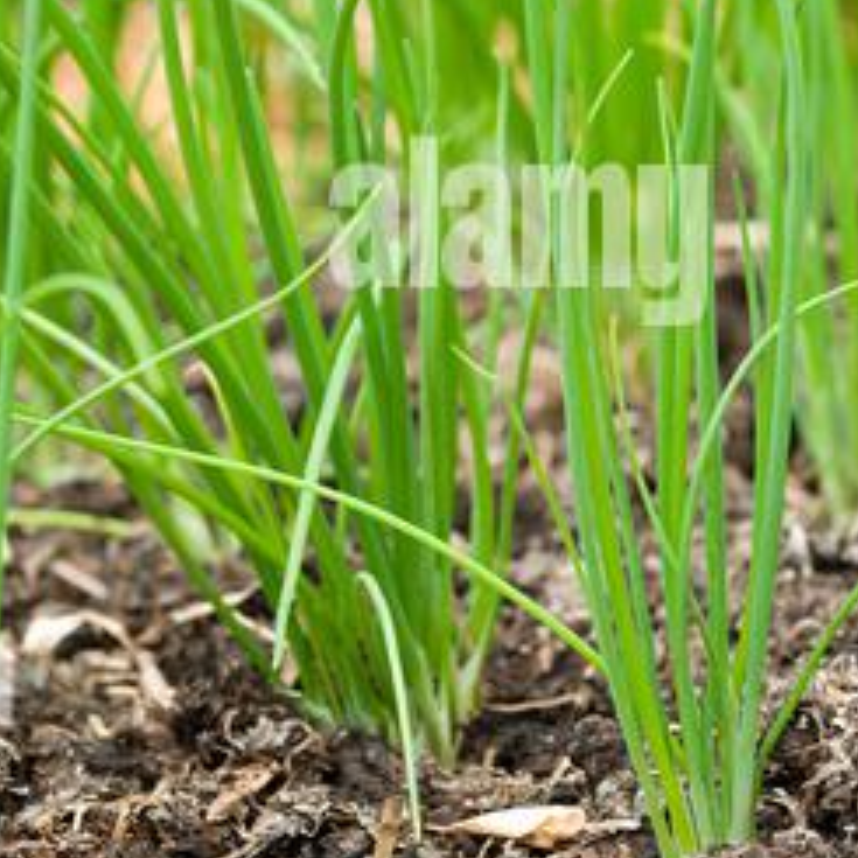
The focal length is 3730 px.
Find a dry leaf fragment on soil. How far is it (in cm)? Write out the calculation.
Position in the image: (527, 824)
Endpoints: (436, 831), (586, 824)
Span in pixels = √((586 − 436)² + (831 − 824)²) = 150 px
Actual span ≈ 2.3 cm
Distance = focal length × actual span ÷ span in pixels = 3730 × 2.3 ÷ 150 = 57.2 cm
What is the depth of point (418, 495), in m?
0.618
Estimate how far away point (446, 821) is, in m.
0.589
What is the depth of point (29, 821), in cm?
58.3
